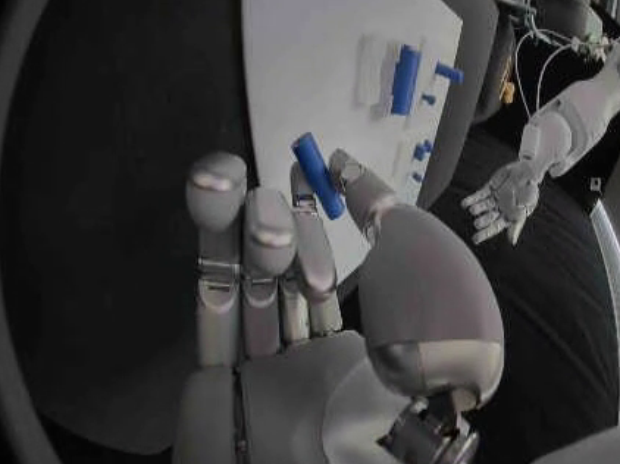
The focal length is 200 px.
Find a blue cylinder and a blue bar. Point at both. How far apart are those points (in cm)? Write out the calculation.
Blue cylinder: pixel (406, 69), depth ~ 17.6 cm
Blue bar: pixel (441, 69), depth ~ 24.6 cm
Offset across the image ~ 10.5 cm
Depth offset = 24.6 - 17.6 = 7.0 cm
Distance = sqrt(offset across the image**2 + depth offset**2) = sqrt(10.5**2 + 7.0**2) = 12.6 cm
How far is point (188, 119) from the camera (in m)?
0.10
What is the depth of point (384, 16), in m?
0.15
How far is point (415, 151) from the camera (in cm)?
33.6
